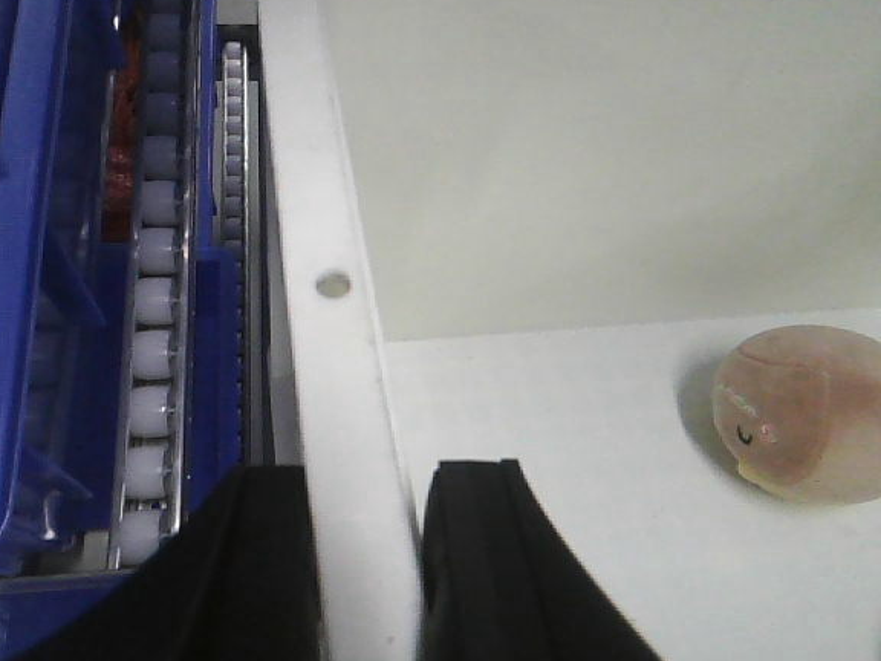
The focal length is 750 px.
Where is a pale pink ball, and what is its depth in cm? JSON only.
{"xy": [800, 410], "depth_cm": 32.0}
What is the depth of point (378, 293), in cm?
34.4
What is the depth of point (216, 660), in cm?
7.7
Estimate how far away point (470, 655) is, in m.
0.08
